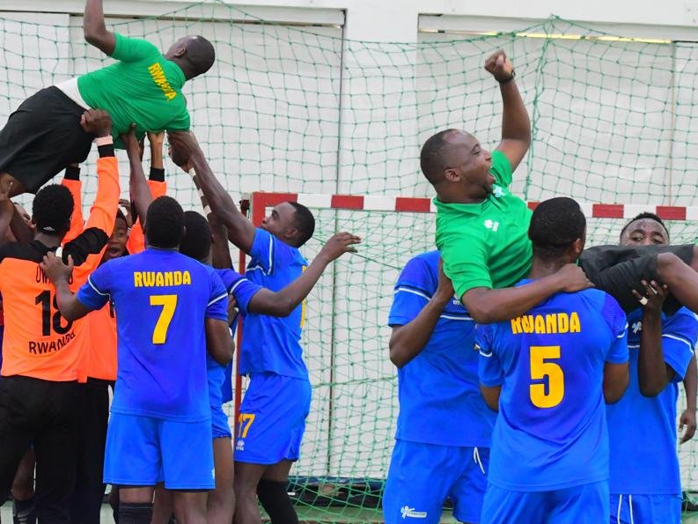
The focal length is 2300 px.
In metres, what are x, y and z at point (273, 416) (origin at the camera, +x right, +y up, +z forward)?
(-0.41, -0.83, 12.37)

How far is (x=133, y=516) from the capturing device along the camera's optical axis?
10190mm

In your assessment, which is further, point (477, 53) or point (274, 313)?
point (477, 53)

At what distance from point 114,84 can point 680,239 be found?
847 cm

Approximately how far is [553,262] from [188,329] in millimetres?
2256

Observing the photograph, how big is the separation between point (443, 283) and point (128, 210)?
14.5 feet

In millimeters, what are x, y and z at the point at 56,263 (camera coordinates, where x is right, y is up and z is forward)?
(-1372, -8, 10793)

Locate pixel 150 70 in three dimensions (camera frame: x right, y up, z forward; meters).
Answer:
(-1.01, 0.97, 11.64)

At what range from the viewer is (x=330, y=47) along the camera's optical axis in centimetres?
1959

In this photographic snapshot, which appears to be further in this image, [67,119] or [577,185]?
[577,185]

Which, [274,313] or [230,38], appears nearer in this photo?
[274,313]

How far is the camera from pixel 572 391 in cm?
828

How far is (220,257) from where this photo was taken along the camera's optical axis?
497 inches

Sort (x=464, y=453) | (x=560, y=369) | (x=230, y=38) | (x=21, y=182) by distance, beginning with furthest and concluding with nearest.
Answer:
(x=230, y=38), (x=21, y=182), (x=464, y=453), (x=560, y=369)

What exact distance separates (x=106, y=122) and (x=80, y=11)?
309 inches

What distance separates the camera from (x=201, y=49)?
12.1m

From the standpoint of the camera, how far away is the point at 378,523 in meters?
17.8

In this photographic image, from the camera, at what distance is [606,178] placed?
20260mm

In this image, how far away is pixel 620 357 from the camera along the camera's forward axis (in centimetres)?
861

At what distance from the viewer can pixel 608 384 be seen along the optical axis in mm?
8724

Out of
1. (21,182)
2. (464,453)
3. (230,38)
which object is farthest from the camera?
(230,38)

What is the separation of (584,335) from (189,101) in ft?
39.0

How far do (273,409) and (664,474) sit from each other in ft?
12.1
